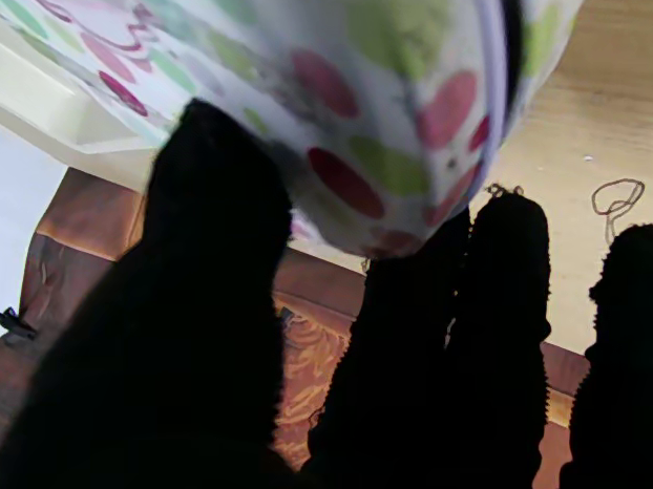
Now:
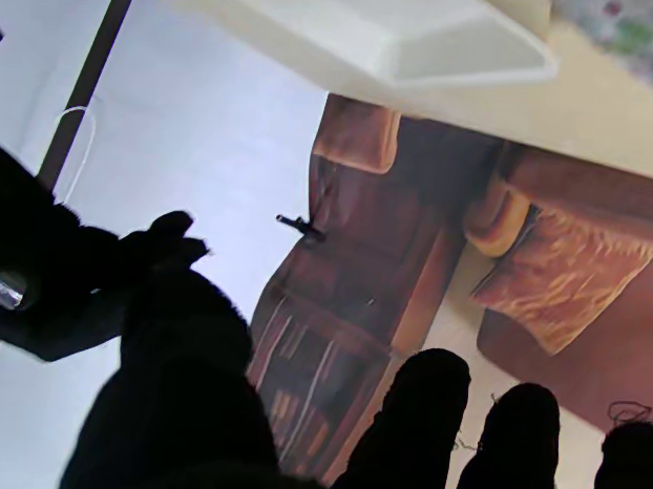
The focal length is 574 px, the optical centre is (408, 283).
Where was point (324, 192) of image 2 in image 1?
[45, 281]
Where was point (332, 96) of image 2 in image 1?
[71, 171]
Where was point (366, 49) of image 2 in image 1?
[46, 109]
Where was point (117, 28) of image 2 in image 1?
out of view
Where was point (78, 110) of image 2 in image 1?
out of view
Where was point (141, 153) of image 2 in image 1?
out of view
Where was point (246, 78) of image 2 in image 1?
out of view
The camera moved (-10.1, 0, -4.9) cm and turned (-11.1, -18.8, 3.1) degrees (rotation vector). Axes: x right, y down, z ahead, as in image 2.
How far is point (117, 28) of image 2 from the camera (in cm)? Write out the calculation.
Match in image 1: out of view, so can't triangulate
Depth ≈ 92.6 cm
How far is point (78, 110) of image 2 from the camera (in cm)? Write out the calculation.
Match in image 1: out of view, so can't triangulate
Depth ≈ 93.9 cm
